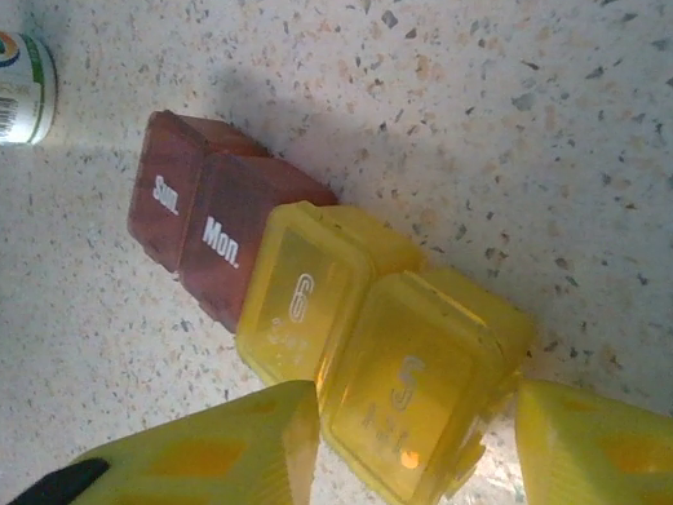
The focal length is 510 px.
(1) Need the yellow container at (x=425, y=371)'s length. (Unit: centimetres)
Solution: 4.4
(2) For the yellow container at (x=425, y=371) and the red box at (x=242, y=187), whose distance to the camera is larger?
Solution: red box
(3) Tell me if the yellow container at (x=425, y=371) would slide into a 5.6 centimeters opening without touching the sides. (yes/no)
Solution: Yes
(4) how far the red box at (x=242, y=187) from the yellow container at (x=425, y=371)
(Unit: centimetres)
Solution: 6.0
